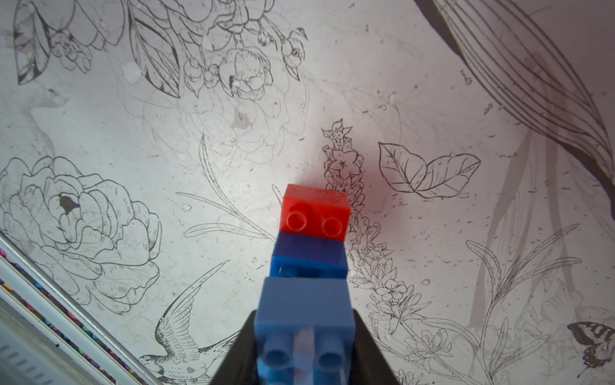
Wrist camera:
Input: Which one is more distant from the lens: pixel <196, 127> or pixel <507, 305>?
[A] pixel <196, 127> [B] pixel <507, 305>
Output: B
Input: In this picture, how far from the camera is pixel <523, 222>?
[A] 30.6 cm [B] 9.1 cm [C] 16.7 cm [D] 56.0 cm
Output: C
Input: Is pixel <131, 291> or pixel <56, 204> the nearer one?
[A] pixel <131, 291> [B] pixel <56, 204>
Output: B
